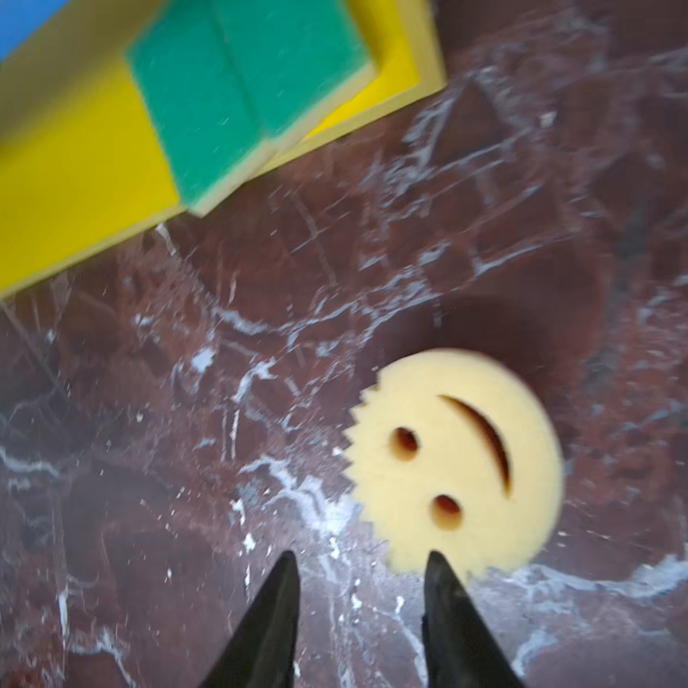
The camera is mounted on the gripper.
> Would moving right or moving left take the gripper toward the smiley sponge at (452,454)?
right
> Direction in the image for moving the green sponge at (299,53) to the smiley sponge at (452,454)? Answer up or down.
down
> Is the green sponge at (299,53) to be moved right or left in the image to line up with the gripper, which stays still?
right
> Does a forward move of 30 centimeters leave the gripper's fingertips short of the green sponge at (299,53)? Answer yes or no.
No
